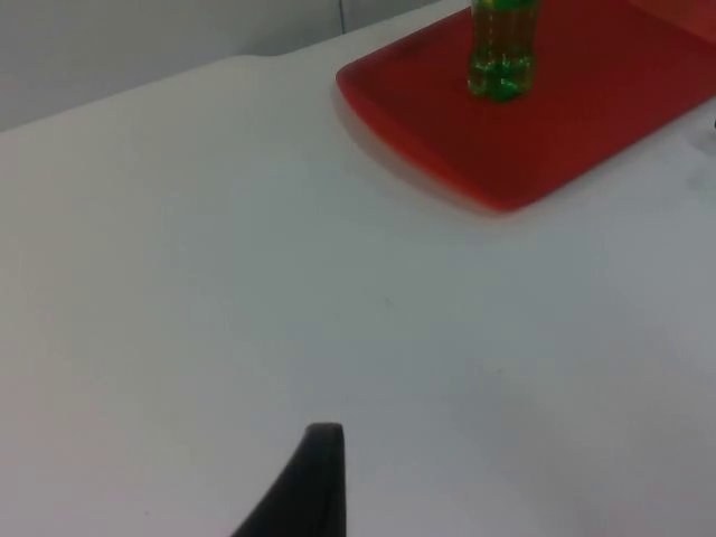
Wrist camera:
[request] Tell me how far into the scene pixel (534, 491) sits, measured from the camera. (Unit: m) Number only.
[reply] 0.407
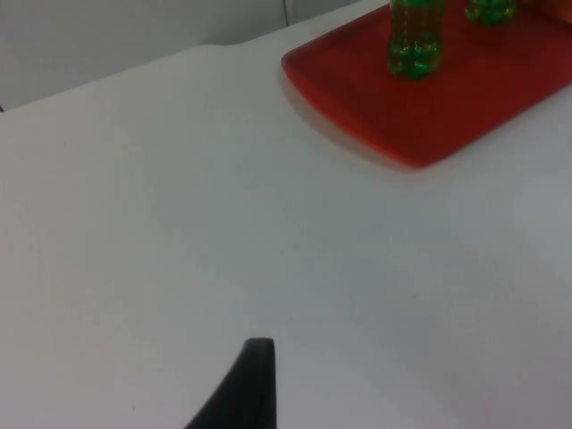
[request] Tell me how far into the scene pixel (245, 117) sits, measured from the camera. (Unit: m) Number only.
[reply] 0.640
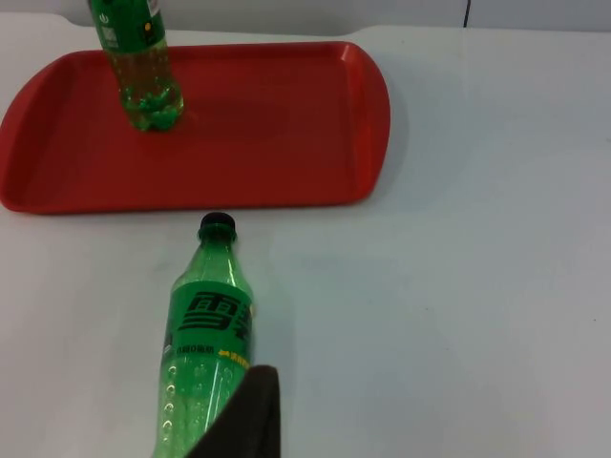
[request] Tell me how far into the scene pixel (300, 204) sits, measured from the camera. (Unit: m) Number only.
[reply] 0.531
